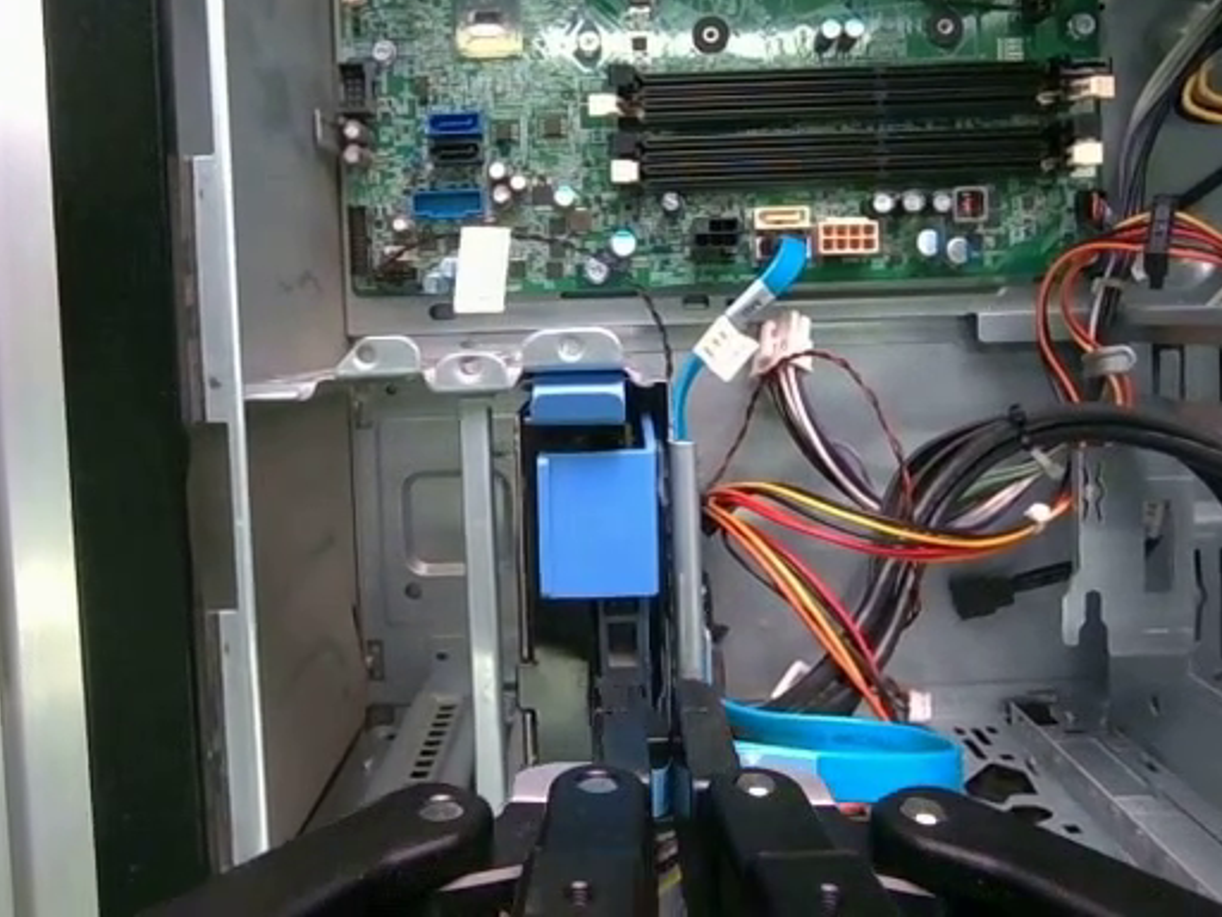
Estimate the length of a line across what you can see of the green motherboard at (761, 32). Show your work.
Real span ~ 24.2 cm
Endpoints: (337, 32), (1099, 32)
Span in pixels = 1099 - 337 = 762 px
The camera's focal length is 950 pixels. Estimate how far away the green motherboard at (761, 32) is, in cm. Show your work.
Distance = focal length * real span / span in pixels = 950 * 24.2 / 762 = 30.2 cm
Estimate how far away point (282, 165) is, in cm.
25.5
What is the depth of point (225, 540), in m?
0.158
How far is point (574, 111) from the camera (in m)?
0.302
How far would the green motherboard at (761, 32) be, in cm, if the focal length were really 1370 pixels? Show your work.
Distance = focal length * real span / span in pixels = 1370 * 24.2 / 762 = 43.5 cm
